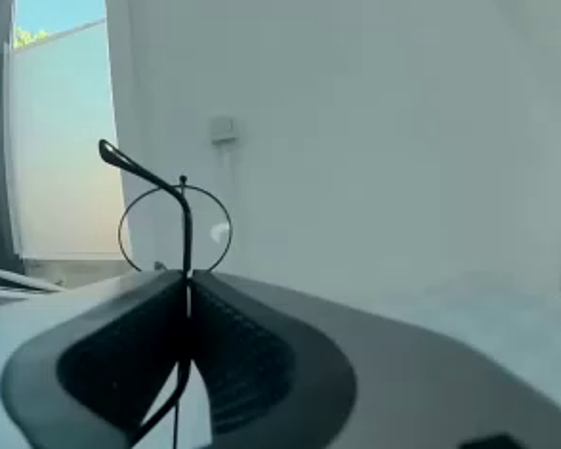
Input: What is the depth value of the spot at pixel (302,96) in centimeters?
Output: 83.0
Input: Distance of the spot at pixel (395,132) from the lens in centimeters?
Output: 87.8
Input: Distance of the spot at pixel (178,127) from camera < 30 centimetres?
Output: no
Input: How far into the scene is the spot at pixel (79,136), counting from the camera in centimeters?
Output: 106.8
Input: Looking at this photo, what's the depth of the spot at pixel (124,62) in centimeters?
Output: 74.1
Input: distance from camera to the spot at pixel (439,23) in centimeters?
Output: 80.8
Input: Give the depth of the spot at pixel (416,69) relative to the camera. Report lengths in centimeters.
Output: 83.8
